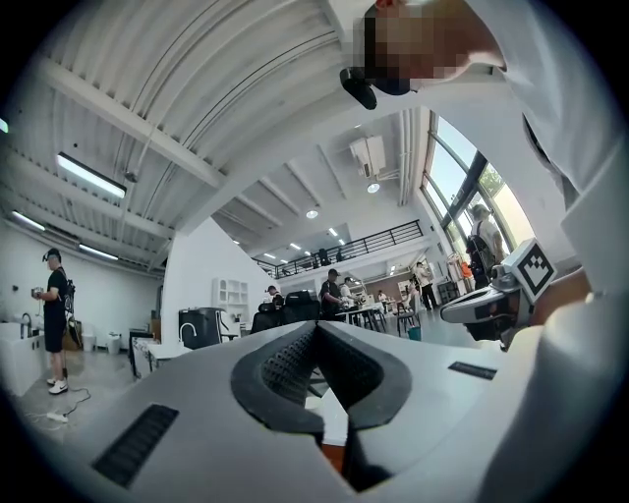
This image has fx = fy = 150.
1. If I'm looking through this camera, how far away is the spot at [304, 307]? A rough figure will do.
174 centimeters or so.
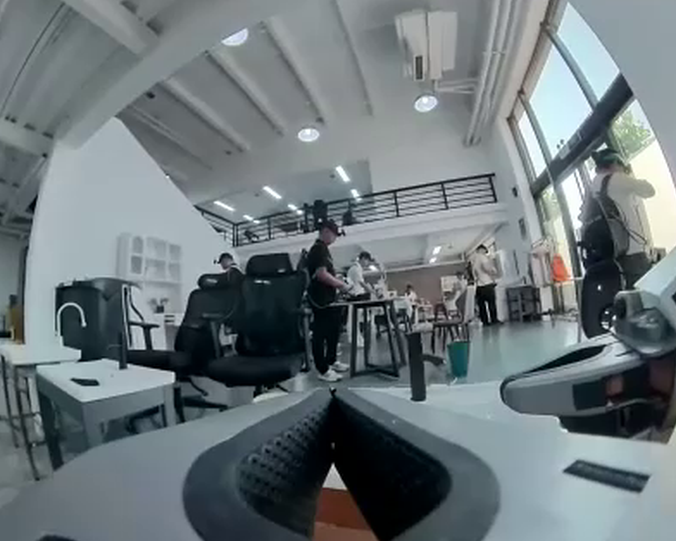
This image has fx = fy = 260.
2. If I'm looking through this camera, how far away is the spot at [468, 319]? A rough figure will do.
276 centimeters or so.
